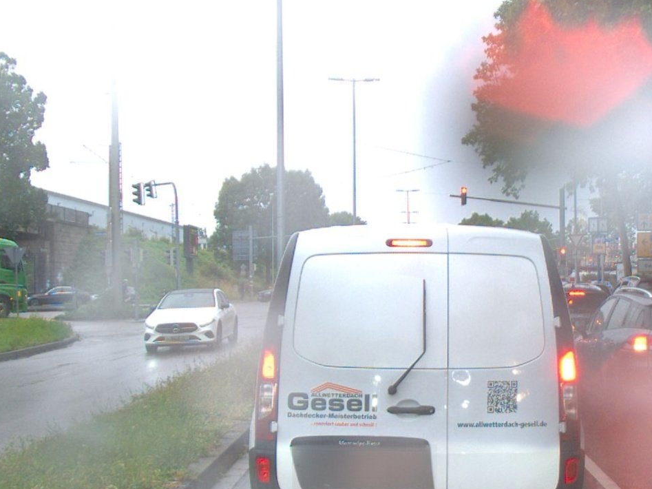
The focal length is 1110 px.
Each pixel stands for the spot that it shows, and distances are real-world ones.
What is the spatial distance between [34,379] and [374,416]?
15.8 m

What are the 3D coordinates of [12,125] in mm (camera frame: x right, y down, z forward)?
(-8811, -3198, 32632)

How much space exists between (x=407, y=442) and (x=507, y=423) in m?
0.50

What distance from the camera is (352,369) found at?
548 centimetres

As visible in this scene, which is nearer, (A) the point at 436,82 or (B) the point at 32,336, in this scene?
(A) the point at 436,82

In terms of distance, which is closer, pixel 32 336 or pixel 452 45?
pixel 452 45

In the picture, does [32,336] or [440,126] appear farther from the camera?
[32,336]

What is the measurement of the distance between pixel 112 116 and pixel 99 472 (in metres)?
47.4

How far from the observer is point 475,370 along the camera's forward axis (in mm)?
5399

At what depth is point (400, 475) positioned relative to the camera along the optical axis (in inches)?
210

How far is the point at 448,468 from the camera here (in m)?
5.37

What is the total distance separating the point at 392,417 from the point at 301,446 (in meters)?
0.47

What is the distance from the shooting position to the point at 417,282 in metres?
5.49

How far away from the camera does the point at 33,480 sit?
7.81 metres

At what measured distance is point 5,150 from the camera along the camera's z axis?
3264 cm

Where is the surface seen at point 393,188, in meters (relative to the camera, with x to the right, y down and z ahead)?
(0.34, -0.27, 5.52)

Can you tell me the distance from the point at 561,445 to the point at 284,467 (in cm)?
136

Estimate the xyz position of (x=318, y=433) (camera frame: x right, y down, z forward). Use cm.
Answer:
(-4, 88, 546)

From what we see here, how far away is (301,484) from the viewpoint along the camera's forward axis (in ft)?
17.9

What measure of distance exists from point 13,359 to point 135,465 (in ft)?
69.2

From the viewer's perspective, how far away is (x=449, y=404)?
17.7 feet
